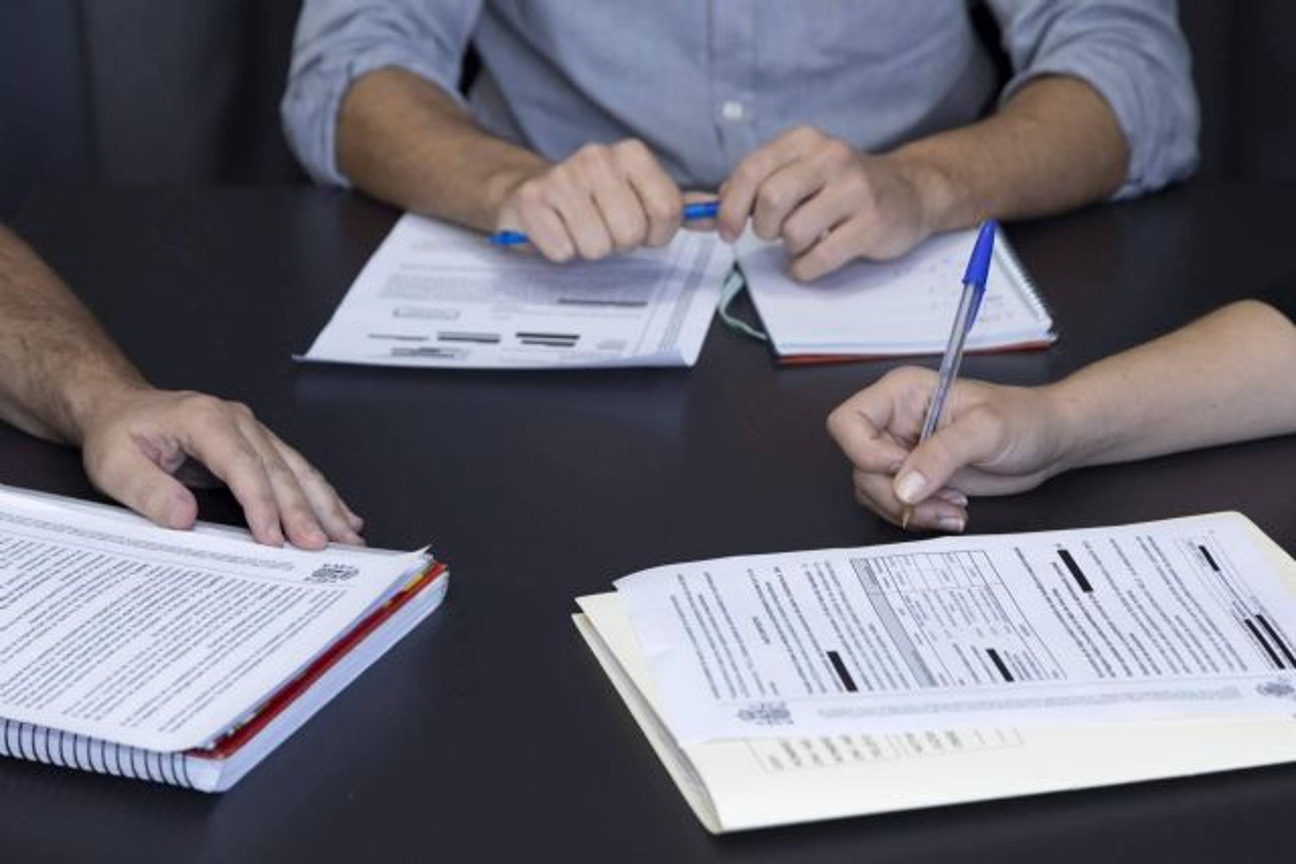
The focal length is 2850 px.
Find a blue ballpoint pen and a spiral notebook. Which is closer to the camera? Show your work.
Blue ballpoint pen: at (960, 332), depth ≈ 133.0 cm
Spiral notebook: at (892, 302), depth ≈ 155.4 cm
Compare the depths: 133.0 < 155.4
Answer: blue ballpoint pen
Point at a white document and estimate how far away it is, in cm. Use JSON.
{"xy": [525, 304], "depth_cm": 155.0}
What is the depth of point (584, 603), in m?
1.26
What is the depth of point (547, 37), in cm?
186.1
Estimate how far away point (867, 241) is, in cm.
157.0
